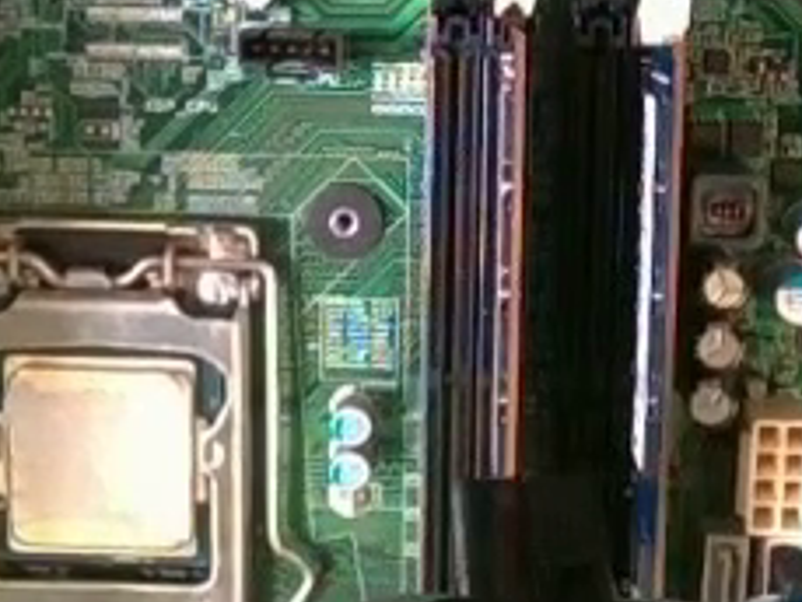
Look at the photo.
Dragging the square silver processor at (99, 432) to the right in the image: toward the centre or away from the centre?
toward the centre
Which half of the photo, right or left, would you crop off to keep the square silver processor?
right
